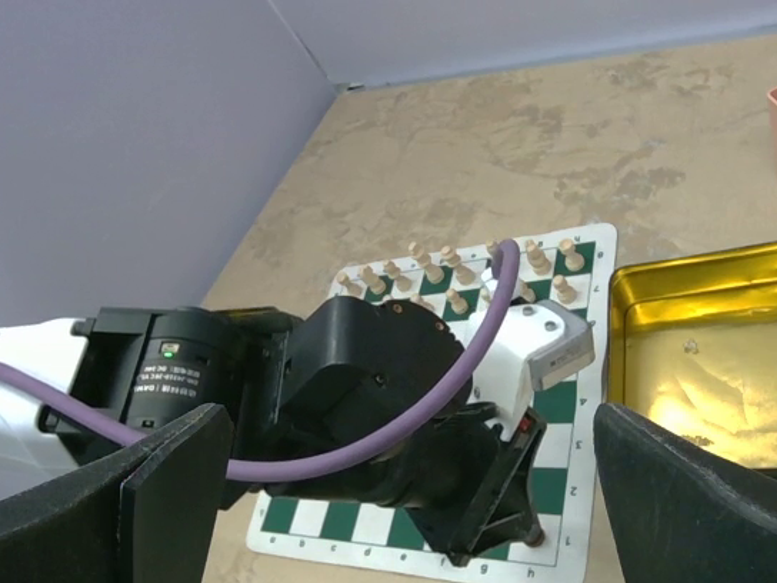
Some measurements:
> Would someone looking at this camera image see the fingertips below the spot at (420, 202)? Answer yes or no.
Yes.
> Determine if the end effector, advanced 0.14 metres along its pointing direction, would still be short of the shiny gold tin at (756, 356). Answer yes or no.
Yes.
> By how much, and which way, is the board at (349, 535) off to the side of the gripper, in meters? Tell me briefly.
0.058 metres left, approximately.
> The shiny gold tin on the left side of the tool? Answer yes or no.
No.
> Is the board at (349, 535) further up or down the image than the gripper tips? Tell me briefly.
In the image, the board at (349, 535) appears further down.
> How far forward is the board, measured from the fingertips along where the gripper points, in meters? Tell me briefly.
0.134 metres or so.
